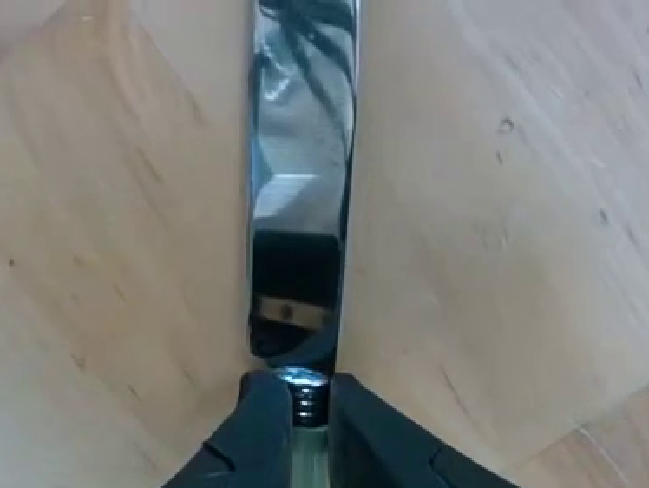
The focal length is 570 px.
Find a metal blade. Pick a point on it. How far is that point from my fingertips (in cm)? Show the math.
Where the fingertips would meet: pixel (318, 405), depth ≈ 10.9 cm
Metal blade: pixel (308, 28), depth ≈ 9.1 cm
Ahead = object depth - fingertip depth = 9.1 - 10.9 = -1.8 cm
Right of the fingertips ≈ -0.3 cm
Down from the fingertips ≈ -6.4 cm
Straight-line distance = sqrt(ahead^2 + right^2 + down^2) = sqrt((-1.8)^2 + (-0.3)^2 + (-6.4)^2) = 6.7 cm
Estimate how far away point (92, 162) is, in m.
0.097
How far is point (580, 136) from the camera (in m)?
0.098
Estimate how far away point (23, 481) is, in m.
0.112
